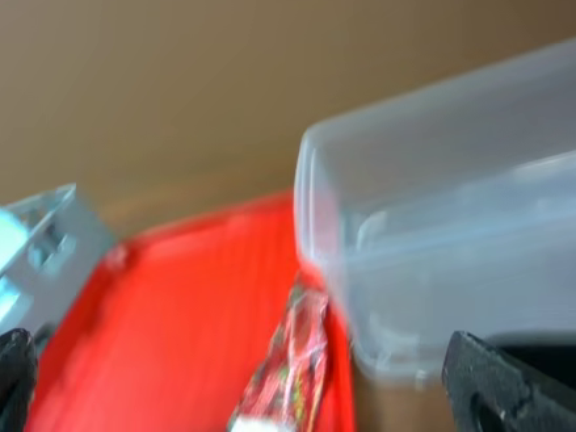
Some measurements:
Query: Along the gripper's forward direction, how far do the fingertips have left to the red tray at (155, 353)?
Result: ~20.5 centimetres
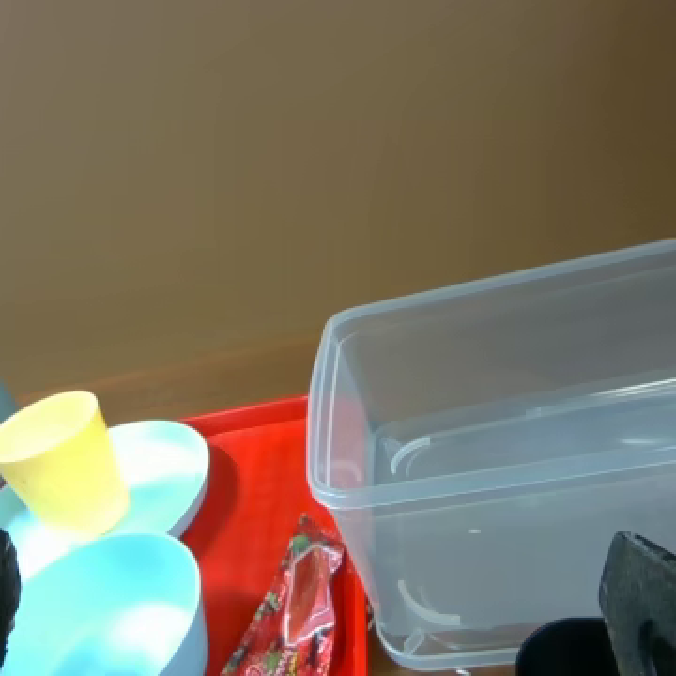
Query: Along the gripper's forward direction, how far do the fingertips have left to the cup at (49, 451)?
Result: ~22.9 centimetres
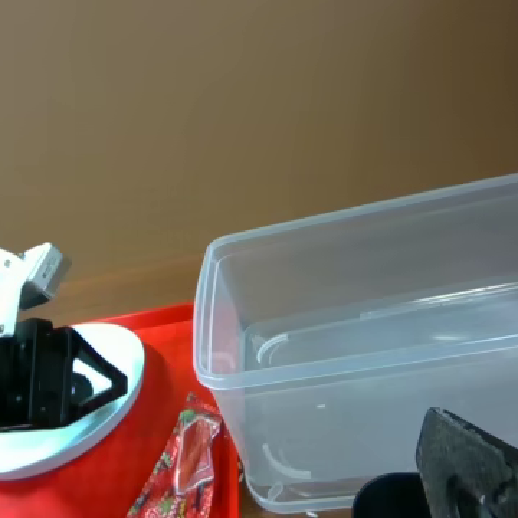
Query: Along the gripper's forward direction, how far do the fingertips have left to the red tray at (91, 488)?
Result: ~15.5 centimetres
